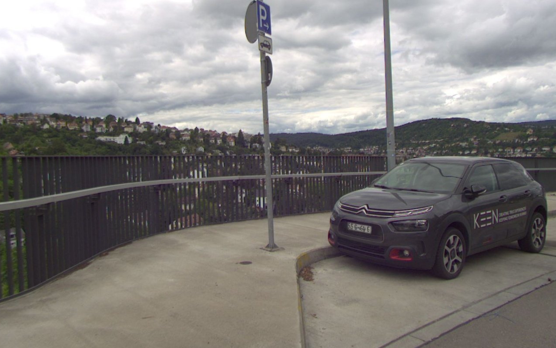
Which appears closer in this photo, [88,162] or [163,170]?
[88,162]

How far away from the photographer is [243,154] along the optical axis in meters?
8.80

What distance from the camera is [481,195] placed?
6001 mm

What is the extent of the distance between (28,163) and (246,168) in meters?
4.90

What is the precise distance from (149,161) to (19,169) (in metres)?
3.08

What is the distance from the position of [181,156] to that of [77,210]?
9.11ft

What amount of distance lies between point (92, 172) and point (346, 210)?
3443 mm

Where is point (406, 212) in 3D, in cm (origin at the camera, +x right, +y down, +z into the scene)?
(156, 45, 543)

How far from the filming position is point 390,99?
12301mm

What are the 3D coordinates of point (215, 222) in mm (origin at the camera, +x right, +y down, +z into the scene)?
(-1223, 910, 8369)

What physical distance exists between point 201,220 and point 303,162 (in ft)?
9.43

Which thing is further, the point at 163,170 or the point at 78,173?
the point at 163,170

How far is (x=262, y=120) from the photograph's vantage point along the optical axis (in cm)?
621

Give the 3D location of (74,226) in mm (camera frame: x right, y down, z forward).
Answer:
(-2432, 602, 5021)

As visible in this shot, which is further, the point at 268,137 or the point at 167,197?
the point at 167,197

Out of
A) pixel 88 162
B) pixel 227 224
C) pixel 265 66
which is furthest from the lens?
pixel 227 224

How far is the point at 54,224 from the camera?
15.1 feet

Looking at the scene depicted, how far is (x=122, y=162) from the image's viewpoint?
6.35m

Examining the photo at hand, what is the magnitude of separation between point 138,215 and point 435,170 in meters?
4.95

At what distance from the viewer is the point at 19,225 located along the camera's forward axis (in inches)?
160

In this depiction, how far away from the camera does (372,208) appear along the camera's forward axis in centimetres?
565

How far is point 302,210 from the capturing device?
32.6ft

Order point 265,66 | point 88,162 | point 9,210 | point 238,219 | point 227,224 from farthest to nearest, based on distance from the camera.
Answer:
point 238,219
point 227,224
point 265,66
point 88,162
point 9,210
